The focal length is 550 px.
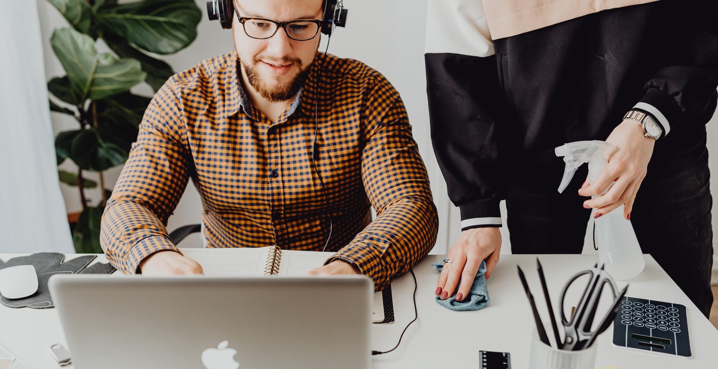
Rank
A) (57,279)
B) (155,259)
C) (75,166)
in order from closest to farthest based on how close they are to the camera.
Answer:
(57,279) < (155,259) < (75,166)

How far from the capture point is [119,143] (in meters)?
1.99

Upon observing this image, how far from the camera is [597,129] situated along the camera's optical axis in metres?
1.17

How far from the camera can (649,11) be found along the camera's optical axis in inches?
42.8

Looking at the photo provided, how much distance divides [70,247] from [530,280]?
1.81 metres

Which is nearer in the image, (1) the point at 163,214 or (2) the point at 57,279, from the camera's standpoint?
(2) the point at 57,279

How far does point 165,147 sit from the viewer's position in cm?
131

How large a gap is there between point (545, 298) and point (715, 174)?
185cm

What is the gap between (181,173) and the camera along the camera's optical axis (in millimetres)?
1333

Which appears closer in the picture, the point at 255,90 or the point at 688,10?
the point at 688,10

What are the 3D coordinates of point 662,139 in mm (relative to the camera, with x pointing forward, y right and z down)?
(1175, 642, -96)

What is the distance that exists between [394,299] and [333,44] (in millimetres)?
1186

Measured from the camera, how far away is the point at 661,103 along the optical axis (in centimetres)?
107

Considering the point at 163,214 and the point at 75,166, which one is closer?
the point at 163,214

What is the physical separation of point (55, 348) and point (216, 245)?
632 millimetres

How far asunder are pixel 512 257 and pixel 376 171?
36 cm

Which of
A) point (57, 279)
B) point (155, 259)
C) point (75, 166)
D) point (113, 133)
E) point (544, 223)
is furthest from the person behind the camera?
point (75, 166)

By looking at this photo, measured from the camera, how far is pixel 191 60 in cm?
235

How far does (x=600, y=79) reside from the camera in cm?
116

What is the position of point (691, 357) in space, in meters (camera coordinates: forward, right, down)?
(0.84, 0.50, 0.26)

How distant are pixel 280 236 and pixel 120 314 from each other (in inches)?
28.6

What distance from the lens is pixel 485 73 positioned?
4.07ft

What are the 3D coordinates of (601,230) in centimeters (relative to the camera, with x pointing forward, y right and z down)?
(105, 46, 9)
